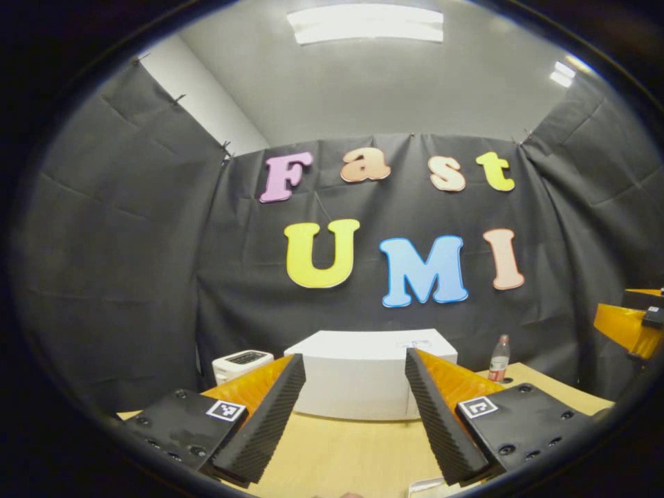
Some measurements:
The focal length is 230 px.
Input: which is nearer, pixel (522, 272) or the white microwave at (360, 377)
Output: Pretty sure it's the white microwave at (360, 377).
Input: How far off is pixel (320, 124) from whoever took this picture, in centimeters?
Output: I'd estimate 233.7cm.
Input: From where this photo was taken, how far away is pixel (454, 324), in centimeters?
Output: Estimated at 75.8cm.
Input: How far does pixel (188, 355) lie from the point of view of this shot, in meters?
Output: About 0.790m from the camera.
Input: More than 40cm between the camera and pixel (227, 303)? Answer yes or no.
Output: Yes
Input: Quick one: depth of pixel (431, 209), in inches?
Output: Roughly 37.0in from the viewpoint.
